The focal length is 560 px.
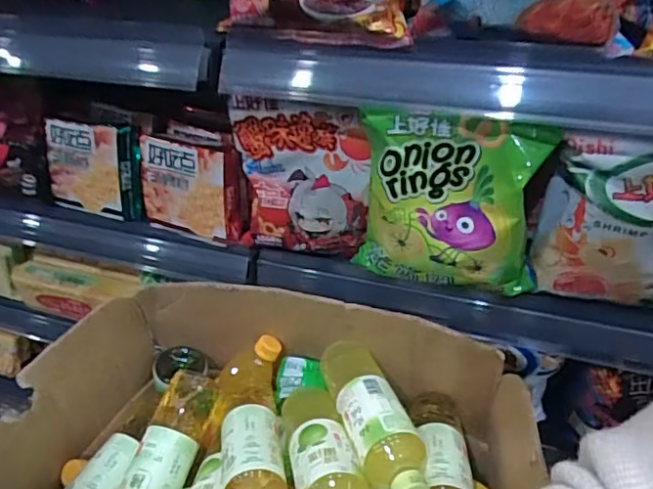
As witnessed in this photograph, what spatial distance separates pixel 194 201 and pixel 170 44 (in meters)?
0.192

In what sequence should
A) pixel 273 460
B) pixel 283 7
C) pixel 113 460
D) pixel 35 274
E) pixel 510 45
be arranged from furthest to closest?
pixel 35 274 > pixel 113 460 > pixel 273 460 > pixel 283 7 > pixel 510 45

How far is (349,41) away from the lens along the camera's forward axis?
488 mm

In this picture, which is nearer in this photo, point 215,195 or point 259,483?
point 259,483

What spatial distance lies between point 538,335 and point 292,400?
264 mm

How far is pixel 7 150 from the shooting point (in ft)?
2.421

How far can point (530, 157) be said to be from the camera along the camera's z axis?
472mm

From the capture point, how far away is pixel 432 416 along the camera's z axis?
63.9 centimetres

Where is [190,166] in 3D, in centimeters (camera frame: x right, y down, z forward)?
(-15.8, -9.0, 65.3)

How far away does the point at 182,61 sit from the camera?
0.528 m

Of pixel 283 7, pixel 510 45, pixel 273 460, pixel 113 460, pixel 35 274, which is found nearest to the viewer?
pixel 510 45

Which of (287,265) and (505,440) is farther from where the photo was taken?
(287,265)

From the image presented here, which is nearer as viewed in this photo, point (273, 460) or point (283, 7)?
point (283, 7)

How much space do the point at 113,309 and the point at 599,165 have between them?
534 mm

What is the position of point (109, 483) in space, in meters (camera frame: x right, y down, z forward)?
(-0.228, 0.251, 0.593)

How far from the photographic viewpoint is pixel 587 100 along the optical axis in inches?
16.84

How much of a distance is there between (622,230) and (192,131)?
1.586 ft

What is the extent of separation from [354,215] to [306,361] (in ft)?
0.612

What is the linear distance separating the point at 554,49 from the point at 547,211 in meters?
0.173

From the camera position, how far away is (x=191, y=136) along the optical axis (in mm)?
695

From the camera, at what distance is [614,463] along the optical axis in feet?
0.833

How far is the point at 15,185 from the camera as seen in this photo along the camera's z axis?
29.81 inches

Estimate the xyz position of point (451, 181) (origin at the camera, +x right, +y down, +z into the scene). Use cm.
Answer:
(11.1, -5.6, 50.4)
